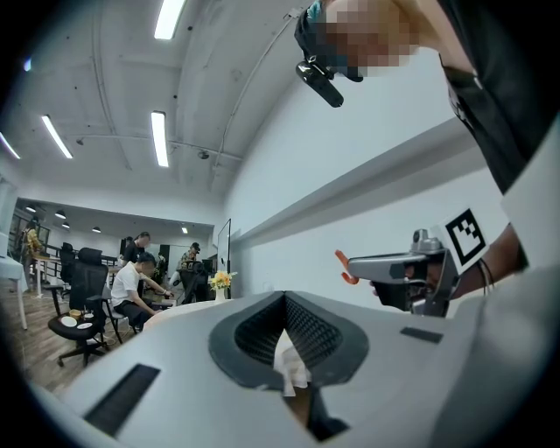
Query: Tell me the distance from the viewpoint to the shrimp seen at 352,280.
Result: The shrimp seen at 352,280 sits about 172 mm away.
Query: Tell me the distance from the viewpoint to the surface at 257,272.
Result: The surface at 257,272 sits about 1592 mm away.
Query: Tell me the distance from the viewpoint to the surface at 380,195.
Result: The surface at 380,195 sits about 572 mm away.
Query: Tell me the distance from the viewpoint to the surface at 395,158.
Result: The surface at 395,158 sits about 449 mm away.
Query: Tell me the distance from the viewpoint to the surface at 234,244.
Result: The surface at 234,244 sits about 2597 mm away.
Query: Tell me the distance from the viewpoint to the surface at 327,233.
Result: The surface at 327,233 sits about 825 mm away.
